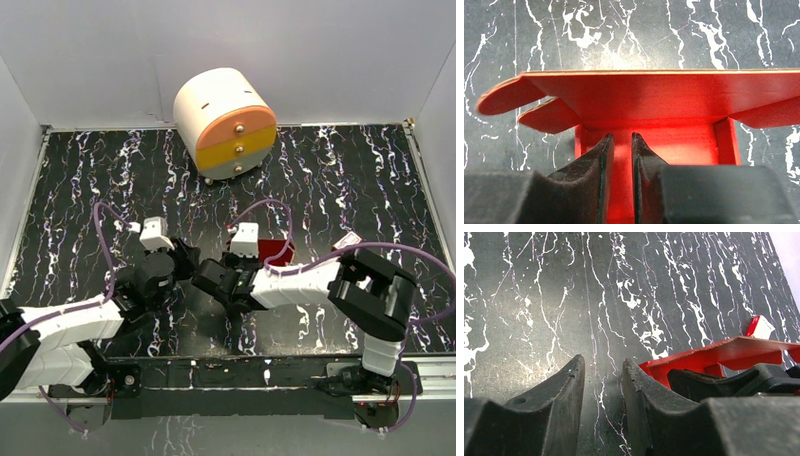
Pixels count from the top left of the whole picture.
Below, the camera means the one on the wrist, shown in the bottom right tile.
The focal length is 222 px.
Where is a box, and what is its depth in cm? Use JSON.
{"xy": [741, 351], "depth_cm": 21.5}
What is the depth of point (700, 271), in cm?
39.5
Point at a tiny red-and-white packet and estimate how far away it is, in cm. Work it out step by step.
Pixel: (759, 327)
Endpoints: (750, 324), (771, 333)
Apparent span = sqrt((771 - 750)^2 + (333 - 324)^2) = 23 px
True span ≈ 4.5 cm
Distance from the camera = focal length * true span / apparent span = 222 * 4.5 / 23 = 43.4 cm
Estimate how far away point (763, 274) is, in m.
0.521
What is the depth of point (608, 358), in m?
0.253
